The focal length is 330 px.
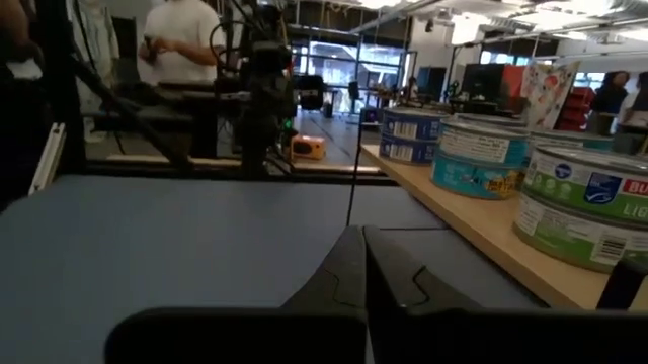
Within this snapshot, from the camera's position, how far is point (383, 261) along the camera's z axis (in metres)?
0.08

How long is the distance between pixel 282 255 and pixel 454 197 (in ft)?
0.81

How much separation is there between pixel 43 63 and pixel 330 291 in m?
0.78

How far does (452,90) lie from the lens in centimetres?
494.1

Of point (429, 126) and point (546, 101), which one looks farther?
point (546, 101)

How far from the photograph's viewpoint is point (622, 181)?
0.595 feet

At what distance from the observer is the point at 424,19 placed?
17.179 feet

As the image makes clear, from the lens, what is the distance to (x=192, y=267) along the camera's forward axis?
0.41 metres

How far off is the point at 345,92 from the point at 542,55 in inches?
128.13

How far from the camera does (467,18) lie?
5234 millimetres

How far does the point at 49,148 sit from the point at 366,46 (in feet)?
17.10

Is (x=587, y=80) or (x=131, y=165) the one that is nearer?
(x=131, y=165)

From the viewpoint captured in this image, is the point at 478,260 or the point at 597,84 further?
the point at 597,84

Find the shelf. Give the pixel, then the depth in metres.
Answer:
(486, 228), 0.250 metres

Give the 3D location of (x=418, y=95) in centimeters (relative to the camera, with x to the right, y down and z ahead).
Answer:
(144.6, -138.1, 512.8)

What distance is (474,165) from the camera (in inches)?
12.07

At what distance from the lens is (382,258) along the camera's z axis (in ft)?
0.26

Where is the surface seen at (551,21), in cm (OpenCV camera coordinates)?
(350.5, -252.8, 506.9)
